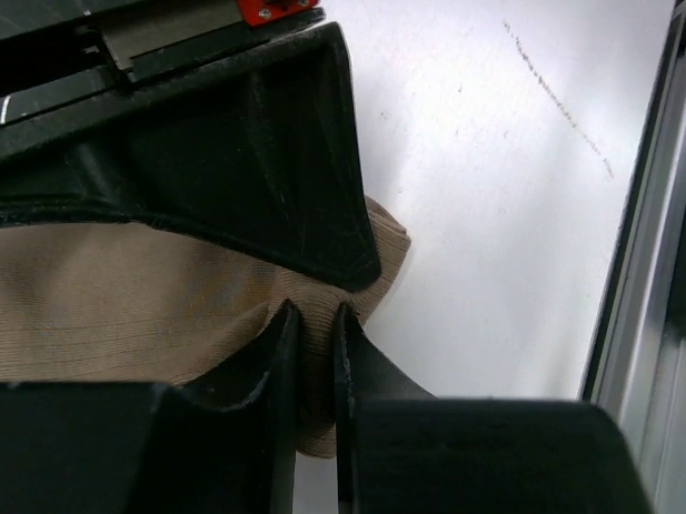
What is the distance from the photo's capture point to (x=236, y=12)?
0.299 feet

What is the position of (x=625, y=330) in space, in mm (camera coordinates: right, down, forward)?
(118, 31, 181)

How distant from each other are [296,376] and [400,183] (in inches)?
4.28

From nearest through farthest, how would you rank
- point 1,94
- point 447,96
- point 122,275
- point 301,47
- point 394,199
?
point 1,94 → point 301,47 → point 122,275 → point 394,199 → point 447,96

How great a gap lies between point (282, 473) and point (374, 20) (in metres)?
0.215

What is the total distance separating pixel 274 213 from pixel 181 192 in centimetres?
2.5

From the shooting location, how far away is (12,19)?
0.069 metres

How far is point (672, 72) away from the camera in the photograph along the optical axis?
0.236 metres

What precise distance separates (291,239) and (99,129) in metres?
0.055

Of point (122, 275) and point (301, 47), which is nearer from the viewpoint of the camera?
point (301, 47)

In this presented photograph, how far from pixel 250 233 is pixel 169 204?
0.022m

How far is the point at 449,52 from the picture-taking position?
221 millimetres

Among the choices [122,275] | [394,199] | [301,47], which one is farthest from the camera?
[394,199]

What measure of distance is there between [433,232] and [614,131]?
0.114 m

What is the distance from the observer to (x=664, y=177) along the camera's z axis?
209 millimetres

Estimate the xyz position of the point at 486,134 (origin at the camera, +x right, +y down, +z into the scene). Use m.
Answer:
(0.068, -0.058, 0.207)

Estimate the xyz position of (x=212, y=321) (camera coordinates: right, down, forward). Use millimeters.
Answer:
(-48, 24, 161)

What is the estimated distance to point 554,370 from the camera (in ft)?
0.566

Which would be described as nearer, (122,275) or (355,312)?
(355,312)

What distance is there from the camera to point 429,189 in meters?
0.194

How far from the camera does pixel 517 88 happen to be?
219 millimetres

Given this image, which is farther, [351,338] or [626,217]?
[626,217]

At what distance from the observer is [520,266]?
0.609 feet
